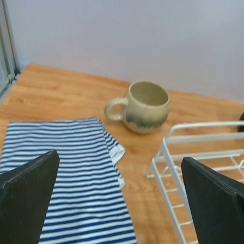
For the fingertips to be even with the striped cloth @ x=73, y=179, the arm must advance 85 millimeters.
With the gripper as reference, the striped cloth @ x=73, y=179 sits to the left.
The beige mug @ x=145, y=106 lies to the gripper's right.
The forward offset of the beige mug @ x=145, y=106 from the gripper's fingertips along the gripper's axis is 210 millimeters.
